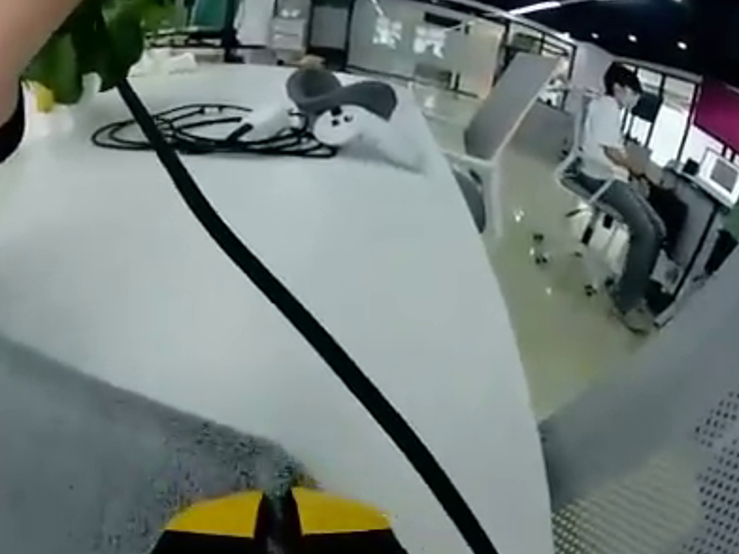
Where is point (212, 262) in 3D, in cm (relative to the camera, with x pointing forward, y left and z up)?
(22.7, 9.4, 0.9)

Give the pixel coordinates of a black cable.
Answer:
(308,332)

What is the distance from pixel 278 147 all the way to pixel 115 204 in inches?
7.82

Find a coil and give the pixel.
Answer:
(204, 130)

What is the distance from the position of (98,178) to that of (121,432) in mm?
288

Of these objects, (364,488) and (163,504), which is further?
(364,488)

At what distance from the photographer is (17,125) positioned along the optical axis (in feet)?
0.42

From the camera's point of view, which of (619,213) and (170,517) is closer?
(170,517)

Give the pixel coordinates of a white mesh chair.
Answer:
(722, 473)

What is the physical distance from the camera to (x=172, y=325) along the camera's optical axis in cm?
17.7

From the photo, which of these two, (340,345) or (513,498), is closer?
(513,498)

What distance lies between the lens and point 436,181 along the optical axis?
1.450 feet

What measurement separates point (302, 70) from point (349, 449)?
56.1cm

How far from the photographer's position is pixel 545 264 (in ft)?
7.66

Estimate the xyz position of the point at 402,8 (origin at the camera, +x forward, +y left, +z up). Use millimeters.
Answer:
(4925, -676, 3941)

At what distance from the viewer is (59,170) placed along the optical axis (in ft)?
1.02

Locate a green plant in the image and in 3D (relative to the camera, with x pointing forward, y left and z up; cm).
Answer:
(91,31), at (31.7, 30.2, 30.3)

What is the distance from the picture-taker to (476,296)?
258mm

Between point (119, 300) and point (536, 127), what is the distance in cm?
577.8

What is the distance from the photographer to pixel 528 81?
92.7 centimetres

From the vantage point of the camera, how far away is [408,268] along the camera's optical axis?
0.27 m

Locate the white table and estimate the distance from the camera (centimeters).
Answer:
[176, 266], 21.6 centimeters
